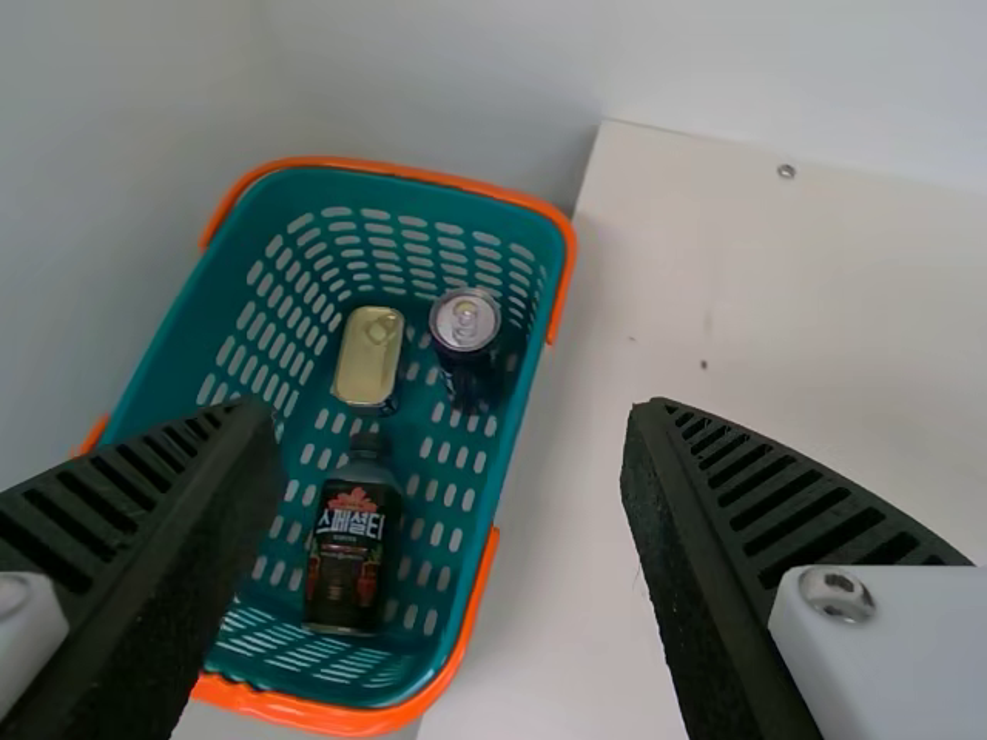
- How wide is the can at (x=464, y=319), for grasping purposes? Tell me briefly.
- Maybe 48 mm.
